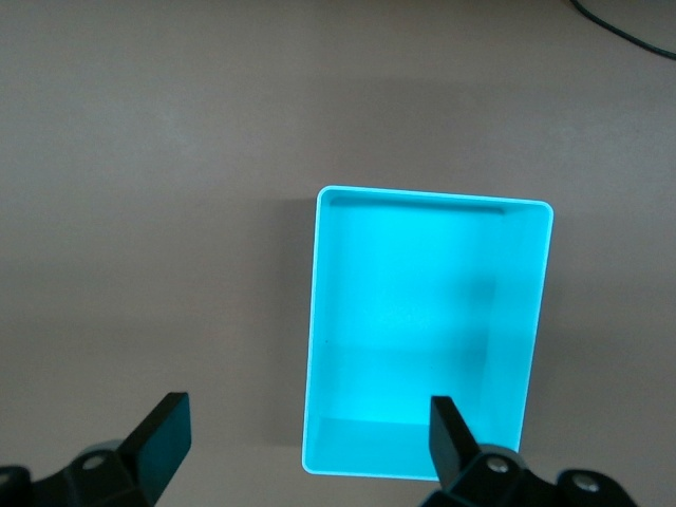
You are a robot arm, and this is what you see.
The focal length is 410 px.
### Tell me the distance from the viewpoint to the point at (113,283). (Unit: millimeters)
around 530 mm

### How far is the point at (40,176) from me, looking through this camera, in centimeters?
around 51 cm

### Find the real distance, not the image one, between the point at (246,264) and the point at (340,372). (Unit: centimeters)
around 19 cm

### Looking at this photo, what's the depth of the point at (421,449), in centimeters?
around 50 cm

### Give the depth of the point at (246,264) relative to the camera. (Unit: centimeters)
around 53 cm

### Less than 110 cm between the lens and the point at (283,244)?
yes

